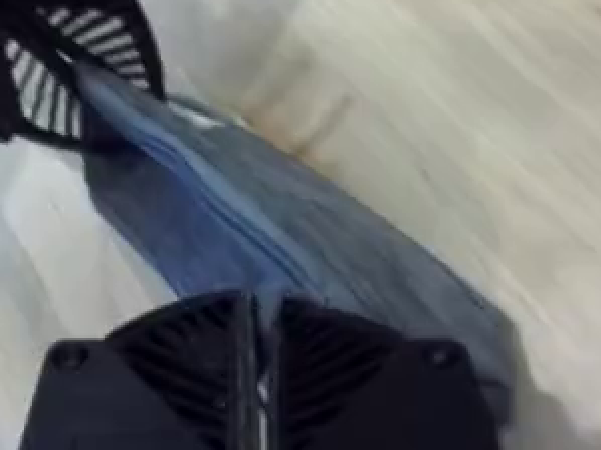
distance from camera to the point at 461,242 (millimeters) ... 317
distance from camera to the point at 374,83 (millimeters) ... 348
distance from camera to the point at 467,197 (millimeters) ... 321
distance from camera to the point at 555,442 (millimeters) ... 285
